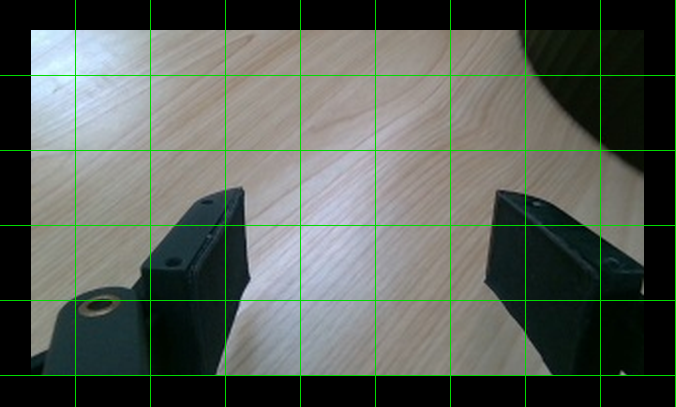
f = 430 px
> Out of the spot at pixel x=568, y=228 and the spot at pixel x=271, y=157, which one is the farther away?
the spot at pixel x=271, y=157
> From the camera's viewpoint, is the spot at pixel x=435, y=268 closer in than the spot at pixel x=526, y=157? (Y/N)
Y
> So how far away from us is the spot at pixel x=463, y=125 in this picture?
177 mm
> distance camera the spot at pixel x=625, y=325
69 mm
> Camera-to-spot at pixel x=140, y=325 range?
62 mm
